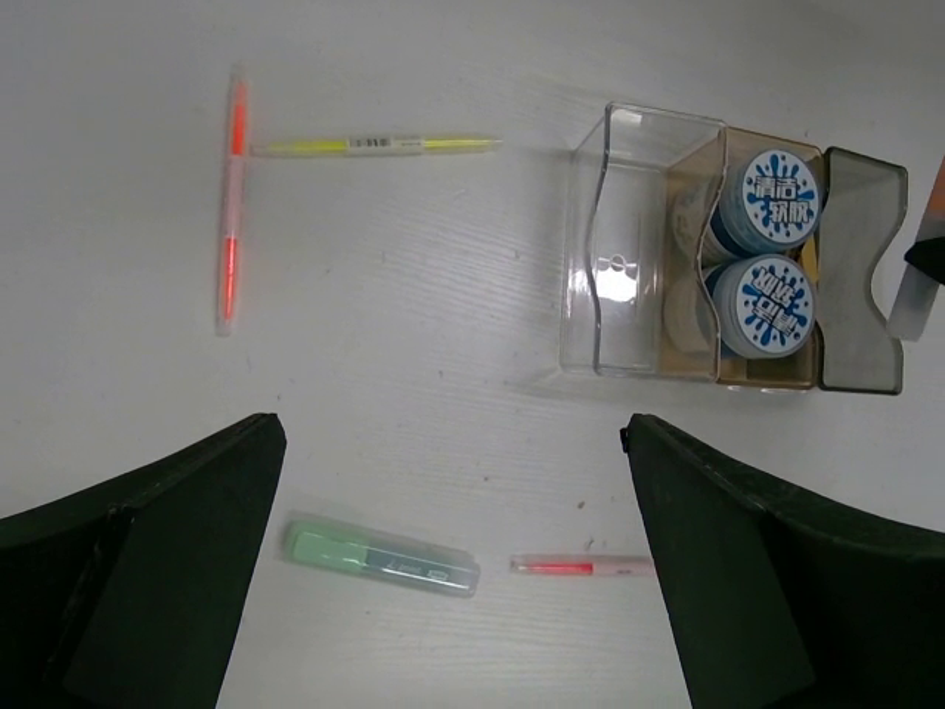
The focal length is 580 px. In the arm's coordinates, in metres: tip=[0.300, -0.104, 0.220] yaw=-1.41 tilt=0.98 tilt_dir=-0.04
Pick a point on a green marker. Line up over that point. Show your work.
Green marker: pixel (322, 542)
Going straight down, the gripper lands at: (366, 411)
Offset right in the picture ≈ -0.025 m
Offset up in the picture ≈ -0.076 m
Picture right, in the arm's axes = (cos(yaw), sin(yaw)) = (cos(-1.41), sin(-1.41)) = (0.160, -0.987)
Picture up, in the arm's axes = (-sin(yaw), cos(yaw)) = (0.987, 0.160)
Move = offset right × picture right + offset up × picture up = -0.025 × (0.160, -0.987) + (-0.076) × (0.987, 0.160) = (-0.079, 0.013) m
Target = tip + move = (0.300, -0.104) + (-0.079, 0.013) = (0.221, -0.091) m
Length of the move = √((-0.079)² + 0.013²) = 0.080 m
Lined up already (within 0.02 m)? 0.080 ≥ 0.02, so no
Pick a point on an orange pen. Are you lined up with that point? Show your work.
Orange pen: pixel (238, 146)
Going straight down, the gripper lands at: (366, 411)
Offset right in the picture ≈ -0.075 m
Offset up in the picture ≈ 0.154 m
Picture right, in the arm's axes = (cos(yaw), sin(yaw)) = (cos(-1.41), sin(-1.41)) = (0.160, -0.987)
Picture up, in the arm's axes = (-sin(yaw), cos(yaw)) = (0.987, 0.160)
Move = offset right × picture right + offset up × picture up = -0.075 × (0.160, -0.987) + 0.154 × (0.987, 0.160) = (0.140, 0.099) m
Target = tip + move = (0.300, -0.104) + (0.140, 0.099) = (0.440, -0.005) m
Length of the move = √(0.140² + 0.099²) = 0.171 m
Lined up (within 0.02 m)? 0.171 ≥ 0.02, so no
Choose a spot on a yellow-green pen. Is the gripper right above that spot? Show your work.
Yellow-green pen: pixel (362, 146)
Going straight down, the gripper lands at: (366, 411)
Offset right in the picture ≈ -0.005 m
Offset up in the picture ≈ 0.163 m
Picture right, in the arm's axes = (cos(yaw), sin(yaw)) = (cos(-1.41), sin(-1.41)) = (0.160, -0.987)
Picture up, in the arm's axes = (-sin(yaw), cos(yaw)) = (0.987, 0.160)
Move = offset right × picture right + offset up × picture up = -0.005 × (0.160, -0.987) + 0.163 × (0.987, 0.160) = (0.160, 0.031) m
Target = tip + move = (0.300, -0.104) + (0.160, 0.031) = (0.460, -0.073) m
Length of the move = √(0.160² + 0.031²) = 0.163 m
Lined up (within 0.02 m)? 0.163 ≥ 0.02, so no
